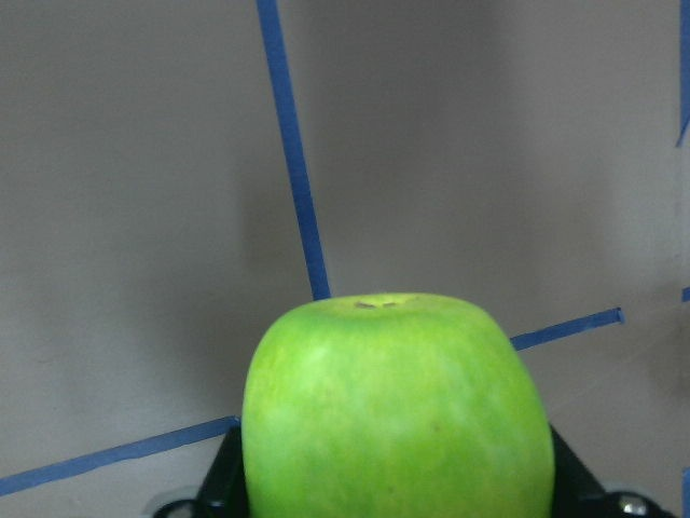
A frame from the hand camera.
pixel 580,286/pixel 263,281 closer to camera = pixel 263,281
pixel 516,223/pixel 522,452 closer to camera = pixel 522,452
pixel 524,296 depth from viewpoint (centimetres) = 31.0
